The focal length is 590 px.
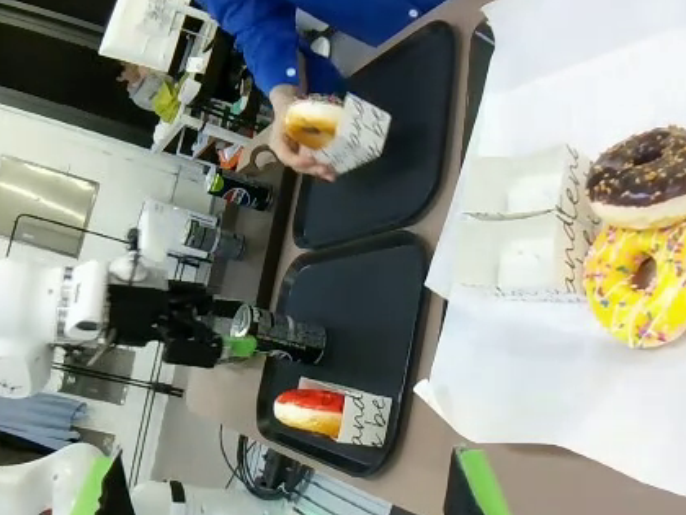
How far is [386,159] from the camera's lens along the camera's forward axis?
28.90 inches

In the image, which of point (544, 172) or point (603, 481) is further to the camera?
point (544, 172)

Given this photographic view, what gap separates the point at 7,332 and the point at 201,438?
323.3 centimetres

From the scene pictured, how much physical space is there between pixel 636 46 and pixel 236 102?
349.2cm

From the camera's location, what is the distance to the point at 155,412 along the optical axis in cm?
410.4

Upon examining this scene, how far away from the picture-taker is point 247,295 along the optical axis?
39.87 inches

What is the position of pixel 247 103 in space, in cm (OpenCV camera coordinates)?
(-59.1, -98.3, 365.1)

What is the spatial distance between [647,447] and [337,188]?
581mm

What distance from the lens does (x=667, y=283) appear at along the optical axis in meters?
0.319

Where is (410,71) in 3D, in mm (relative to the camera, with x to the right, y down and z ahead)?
(90, -238, 732)

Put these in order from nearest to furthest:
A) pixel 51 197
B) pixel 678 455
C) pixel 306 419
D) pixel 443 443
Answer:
1. pixel 678 455
2. pixel 443 443
3. pixel 306 419
4. pixel 51 197

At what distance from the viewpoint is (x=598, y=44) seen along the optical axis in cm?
44.6

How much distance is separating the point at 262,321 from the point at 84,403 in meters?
3.713

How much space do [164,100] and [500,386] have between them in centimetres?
359.8

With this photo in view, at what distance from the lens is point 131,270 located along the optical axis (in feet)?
1.923

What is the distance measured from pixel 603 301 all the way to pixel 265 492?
815 millimetres

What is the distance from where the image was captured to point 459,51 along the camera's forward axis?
0.651 m

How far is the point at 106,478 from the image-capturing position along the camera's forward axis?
11.7 cm

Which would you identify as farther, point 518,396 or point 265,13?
point 265,13

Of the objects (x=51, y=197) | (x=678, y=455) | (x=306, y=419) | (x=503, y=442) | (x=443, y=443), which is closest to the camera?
(x=678, y=455)

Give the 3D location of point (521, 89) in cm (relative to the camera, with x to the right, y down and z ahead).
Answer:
(16.7, -15.5, 51.7)

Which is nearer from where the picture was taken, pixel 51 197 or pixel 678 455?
pixel 678 455

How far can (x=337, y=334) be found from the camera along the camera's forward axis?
71.7 cm
